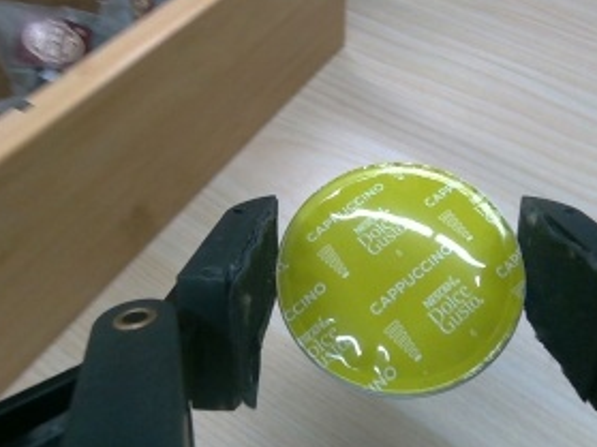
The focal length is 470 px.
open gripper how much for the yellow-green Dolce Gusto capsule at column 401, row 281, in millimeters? Just about 47 millimeters.
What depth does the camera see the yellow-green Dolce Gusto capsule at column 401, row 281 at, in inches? Its depth is about 3.4 inches.
